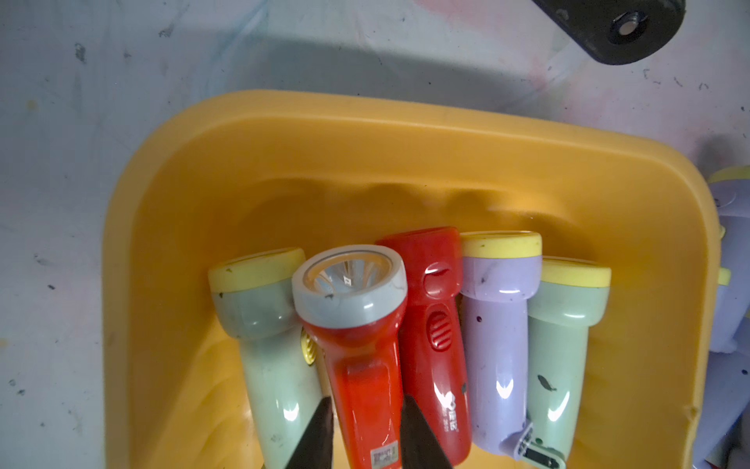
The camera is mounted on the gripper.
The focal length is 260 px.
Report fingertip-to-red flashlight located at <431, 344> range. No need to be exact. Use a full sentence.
Measured from the fingertips, the red flashlight located at <431, 344> is 5 centimetres away.
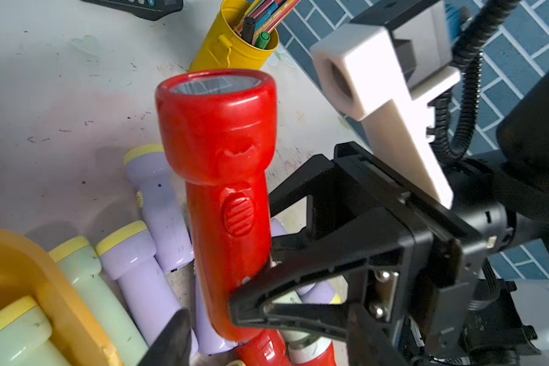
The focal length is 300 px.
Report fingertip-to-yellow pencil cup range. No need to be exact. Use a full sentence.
Measured from the fingertips, the yellow pencil cup is 35 centimetres away.
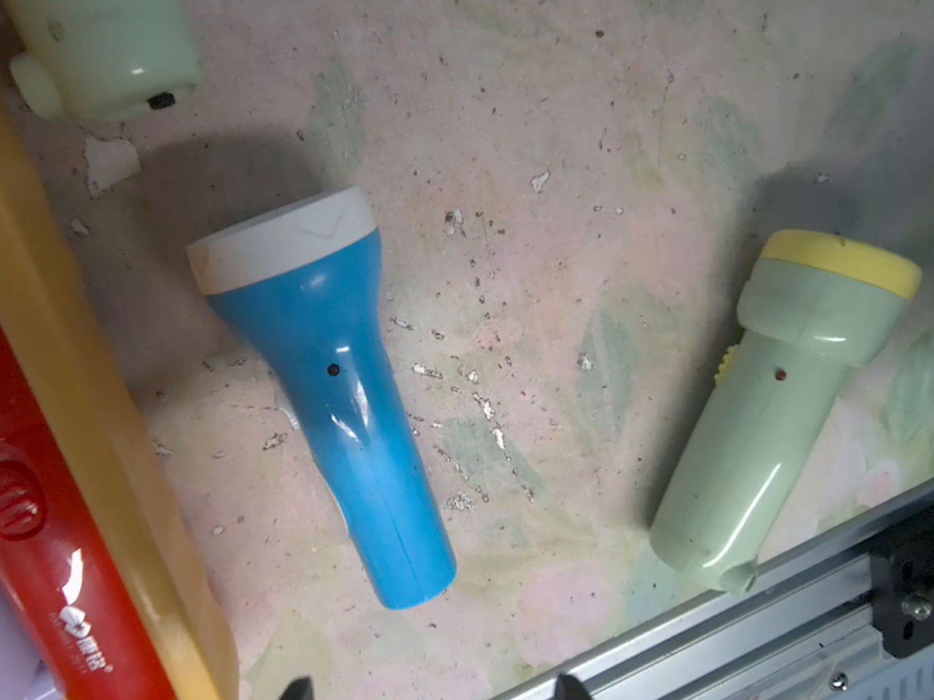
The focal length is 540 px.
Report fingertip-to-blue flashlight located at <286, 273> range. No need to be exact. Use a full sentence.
Measured from the fingertips, the blue flashlight located at <286, 273> is 8 centimetres away.
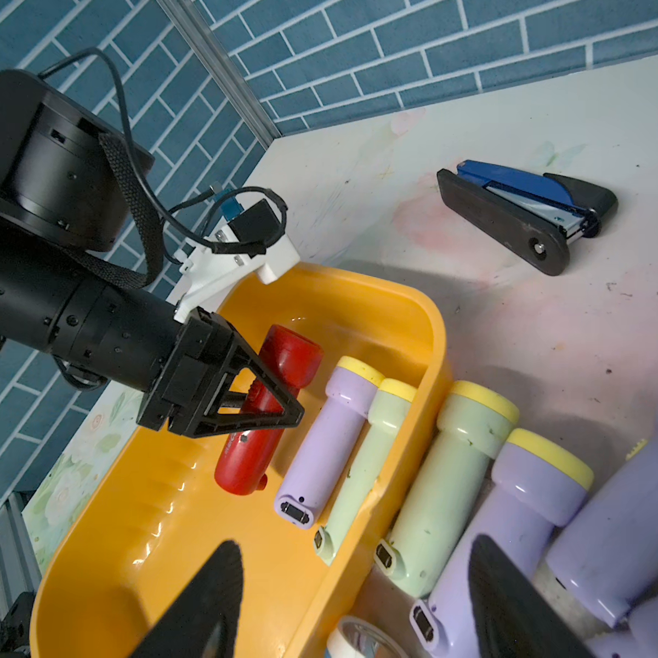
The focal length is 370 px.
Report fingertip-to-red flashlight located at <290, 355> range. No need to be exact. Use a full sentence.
Measured from the fingertips, the red flashlight located at <290, 355> is 19 centimetres away.
